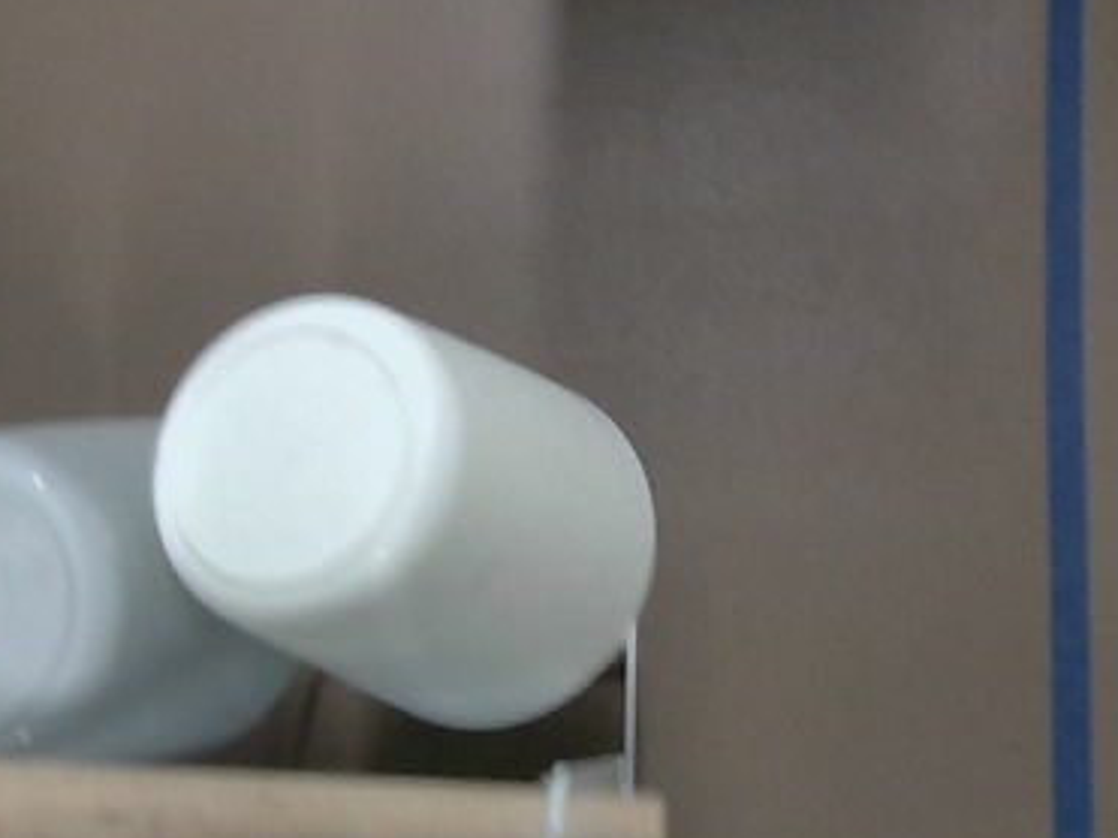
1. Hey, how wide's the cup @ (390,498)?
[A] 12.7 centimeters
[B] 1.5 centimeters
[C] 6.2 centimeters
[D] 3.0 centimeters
C
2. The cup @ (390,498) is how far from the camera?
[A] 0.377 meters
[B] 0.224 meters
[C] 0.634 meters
B
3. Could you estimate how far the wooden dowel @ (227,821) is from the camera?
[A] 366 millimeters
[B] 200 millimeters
B
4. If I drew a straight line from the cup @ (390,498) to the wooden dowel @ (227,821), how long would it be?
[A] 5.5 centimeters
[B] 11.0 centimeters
A
